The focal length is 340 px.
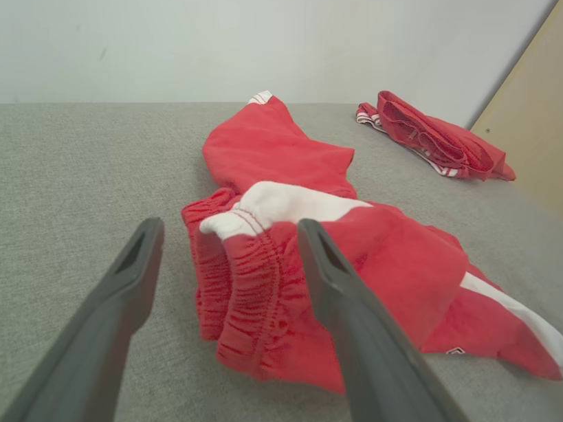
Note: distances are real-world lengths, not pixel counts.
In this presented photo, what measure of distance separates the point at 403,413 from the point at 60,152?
25.3 cm

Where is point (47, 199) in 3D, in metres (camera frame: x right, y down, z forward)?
(-0.141, -0.006, 0.180)

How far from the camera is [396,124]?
0.461 metres

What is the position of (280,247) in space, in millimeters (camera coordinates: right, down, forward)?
(-1, 13, 121)

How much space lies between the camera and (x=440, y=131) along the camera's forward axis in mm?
449

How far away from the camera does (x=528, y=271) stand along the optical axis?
33.2 centimetres

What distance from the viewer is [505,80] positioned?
1172 mm

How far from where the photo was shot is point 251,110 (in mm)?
321

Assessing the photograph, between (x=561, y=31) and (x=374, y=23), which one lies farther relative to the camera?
(x=561, y=31)

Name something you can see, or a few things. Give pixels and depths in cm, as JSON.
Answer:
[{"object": "waistband", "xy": [245, 280], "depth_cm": 11.5}]

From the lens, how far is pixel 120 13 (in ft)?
1.339

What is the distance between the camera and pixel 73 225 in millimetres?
173

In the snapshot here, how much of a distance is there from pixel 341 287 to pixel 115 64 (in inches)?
19.68

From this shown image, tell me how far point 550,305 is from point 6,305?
0.381 meters

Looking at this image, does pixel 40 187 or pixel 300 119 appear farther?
pixel 300 119

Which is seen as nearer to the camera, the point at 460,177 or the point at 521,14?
the point at 460,177

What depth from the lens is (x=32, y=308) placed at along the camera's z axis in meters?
0.133

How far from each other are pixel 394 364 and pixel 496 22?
1185 millimetres
